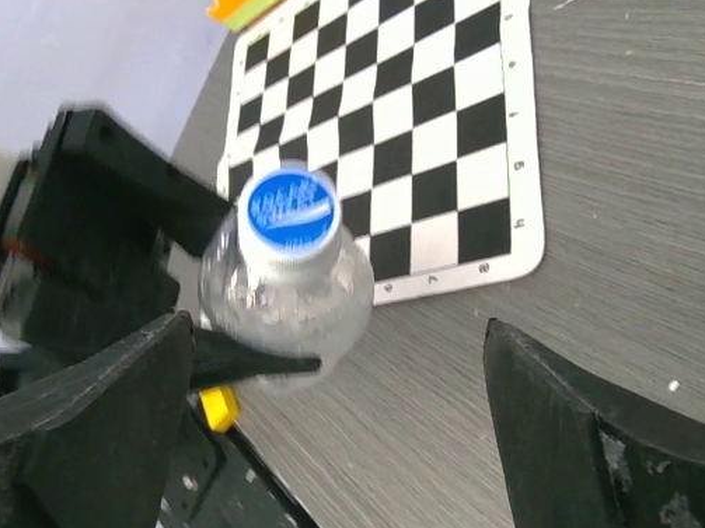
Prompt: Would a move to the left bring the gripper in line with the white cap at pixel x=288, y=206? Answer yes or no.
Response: Yes.

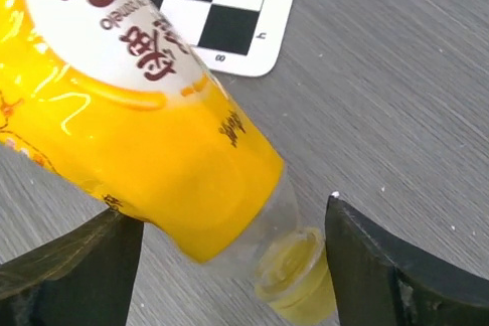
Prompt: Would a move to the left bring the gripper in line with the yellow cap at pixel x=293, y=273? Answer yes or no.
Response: No.

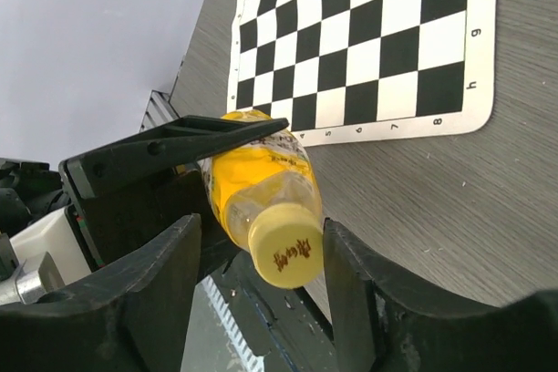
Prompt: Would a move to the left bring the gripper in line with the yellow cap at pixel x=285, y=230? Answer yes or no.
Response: No.

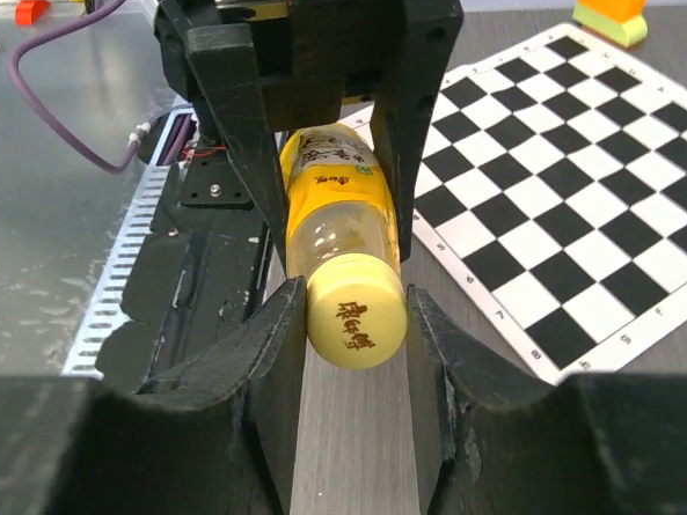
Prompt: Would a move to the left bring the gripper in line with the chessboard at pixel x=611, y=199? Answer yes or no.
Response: No.

